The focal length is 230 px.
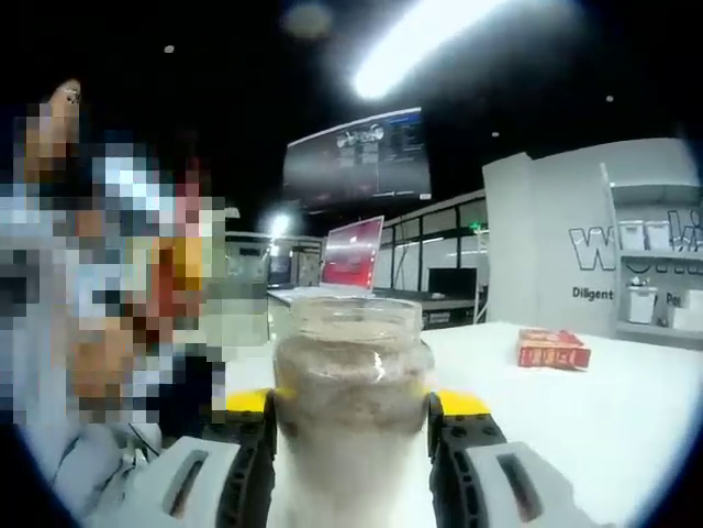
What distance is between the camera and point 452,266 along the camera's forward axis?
3.882 meters

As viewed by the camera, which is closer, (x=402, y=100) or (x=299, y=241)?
(x=402, y=100)

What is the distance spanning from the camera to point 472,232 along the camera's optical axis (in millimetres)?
3486

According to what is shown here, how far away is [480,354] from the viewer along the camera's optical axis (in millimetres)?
523

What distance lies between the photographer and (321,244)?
525.6 cm

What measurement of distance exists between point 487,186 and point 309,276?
395.7 centimetres

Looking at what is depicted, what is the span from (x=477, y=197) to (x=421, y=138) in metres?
3.462

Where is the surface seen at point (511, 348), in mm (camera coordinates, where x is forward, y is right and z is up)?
(553, 469, -188)

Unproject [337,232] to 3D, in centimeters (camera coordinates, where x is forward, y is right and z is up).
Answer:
(89.7, -5.9, 20.3)

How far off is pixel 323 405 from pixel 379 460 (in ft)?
0.114

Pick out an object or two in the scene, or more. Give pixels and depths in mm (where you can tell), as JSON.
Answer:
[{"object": "red box", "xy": [554, 348]}, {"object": "table", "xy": [593, 418]}, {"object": "cup", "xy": [349, 384], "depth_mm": 74}]

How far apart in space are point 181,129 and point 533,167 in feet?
14.060

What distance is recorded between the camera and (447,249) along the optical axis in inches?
157.82

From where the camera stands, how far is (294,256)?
5017mm

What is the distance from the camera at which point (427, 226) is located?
451.4 cm

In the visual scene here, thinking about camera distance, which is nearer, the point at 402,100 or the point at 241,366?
the point at 241,366

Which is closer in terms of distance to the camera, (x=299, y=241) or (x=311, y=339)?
(x=311, y=339)

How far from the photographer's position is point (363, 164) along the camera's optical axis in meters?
0.703
